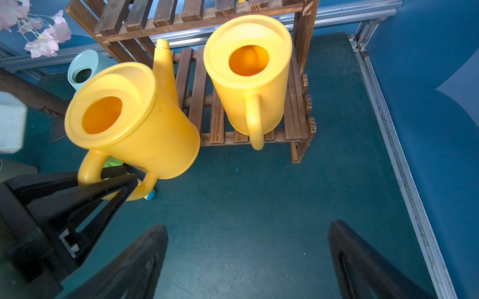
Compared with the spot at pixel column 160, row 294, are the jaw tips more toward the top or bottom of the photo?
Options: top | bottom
top
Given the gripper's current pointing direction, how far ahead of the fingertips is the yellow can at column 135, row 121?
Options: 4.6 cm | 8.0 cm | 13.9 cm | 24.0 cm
8.0 cm
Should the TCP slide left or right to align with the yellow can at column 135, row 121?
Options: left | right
left
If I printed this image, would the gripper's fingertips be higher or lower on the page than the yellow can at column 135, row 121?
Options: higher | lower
lower
